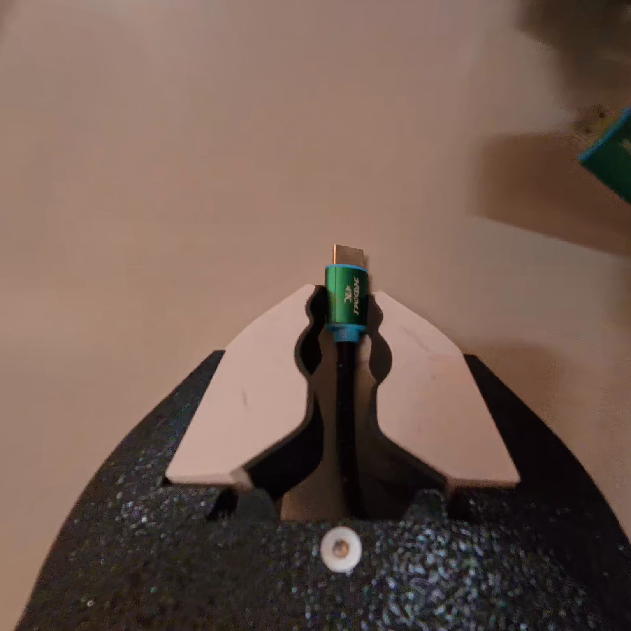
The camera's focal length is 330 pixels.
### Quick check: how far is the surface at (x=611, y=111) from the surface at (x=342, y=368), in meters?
They're about 0.172m apart.

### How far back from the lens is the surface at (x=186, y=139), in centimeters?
Around 18.4cm.

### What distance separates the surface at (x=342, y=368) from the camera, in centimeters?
Its depth is about 13.7cm.

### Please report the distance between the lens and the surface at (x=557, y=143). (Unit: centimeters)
The depth is 14.6cm.

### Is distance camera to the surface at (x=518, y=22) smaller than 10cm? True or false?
false

